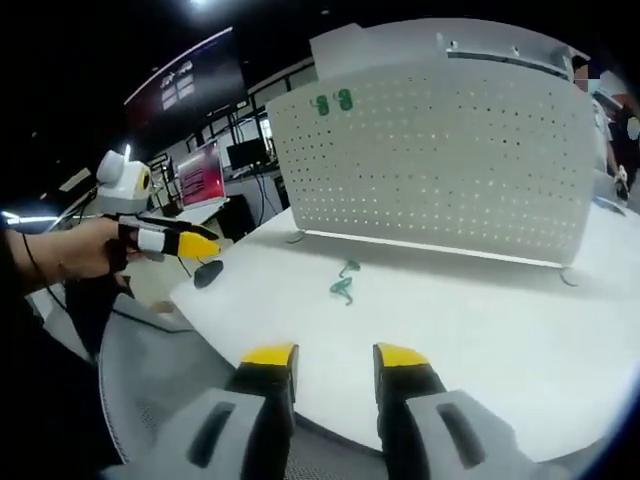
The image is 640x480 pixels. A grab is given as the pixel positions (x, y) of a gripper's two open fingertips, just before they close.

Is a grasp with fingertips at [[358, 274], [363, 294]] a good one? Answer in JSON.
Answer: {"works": false, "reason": "misses"}

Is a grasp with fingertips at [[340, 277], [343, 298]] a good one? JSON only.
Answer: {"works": true}

